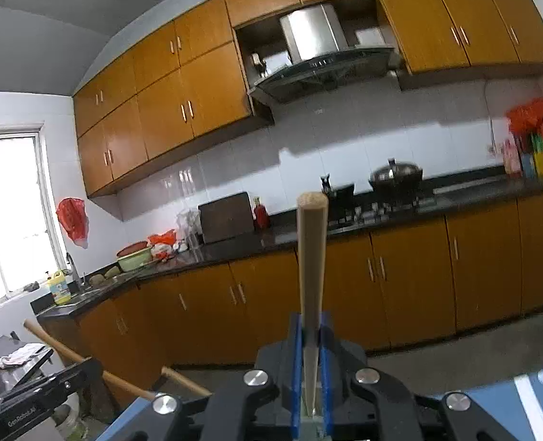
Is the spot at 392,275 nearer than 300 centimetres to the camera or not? Yes.
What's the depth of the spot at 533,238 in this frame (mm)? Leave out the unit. 1057
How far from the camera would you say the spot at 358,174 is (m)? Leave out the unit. 1.847
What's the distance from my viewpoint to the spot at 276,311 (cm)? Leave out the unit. 155.4
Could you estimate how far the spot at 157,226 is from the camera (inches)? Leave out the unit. 95.2
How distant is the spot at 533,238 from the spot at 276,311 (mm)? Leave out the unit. 1465
